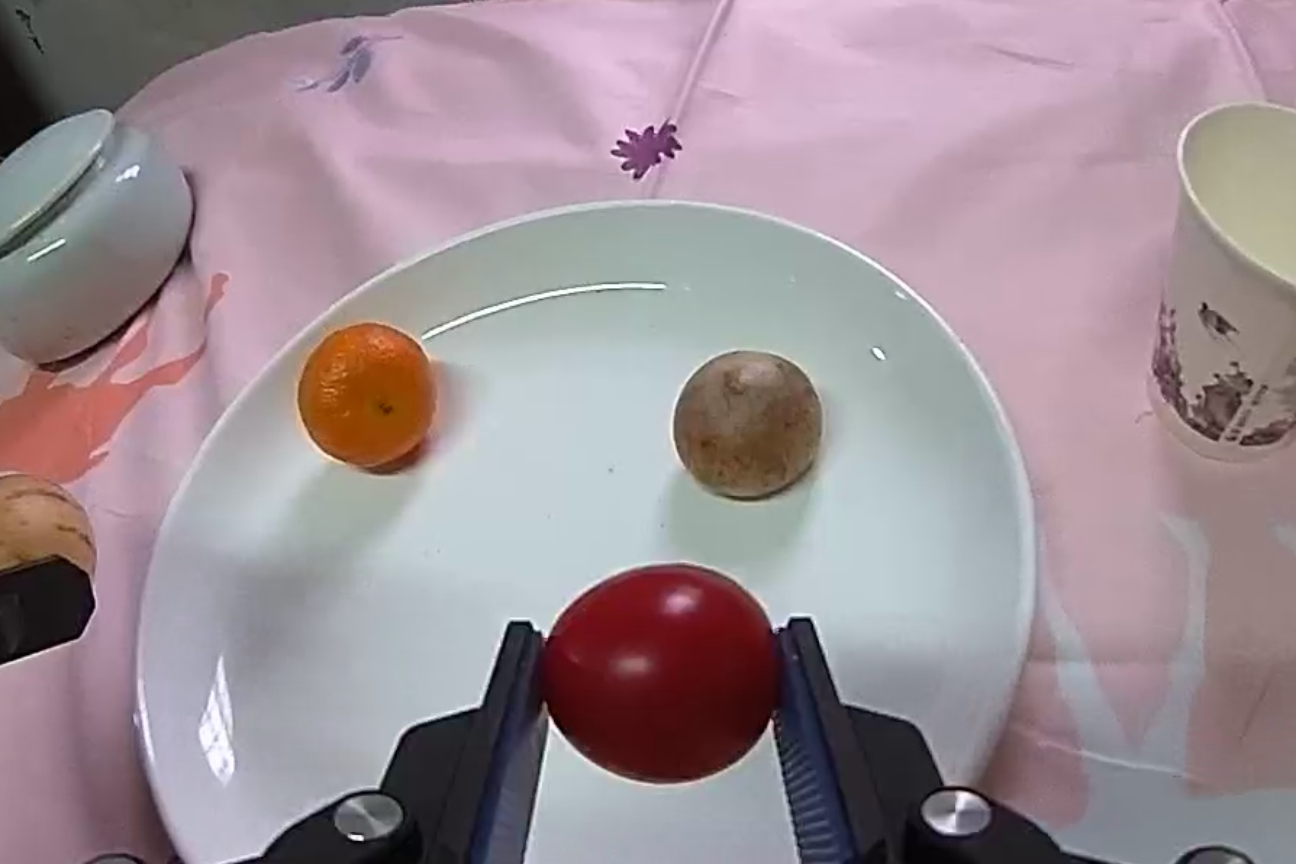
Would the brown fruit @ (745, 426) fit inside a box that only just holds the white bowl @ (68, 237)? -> yes
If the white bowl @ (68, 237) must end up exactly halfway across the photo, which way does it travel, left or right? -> right
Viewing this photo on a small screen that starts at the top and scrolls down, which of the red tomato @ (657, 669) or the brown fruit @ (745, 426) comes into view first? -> the brown fruit
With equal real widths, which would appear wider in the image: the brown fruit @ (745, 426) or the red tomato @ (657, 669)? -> the red tomato
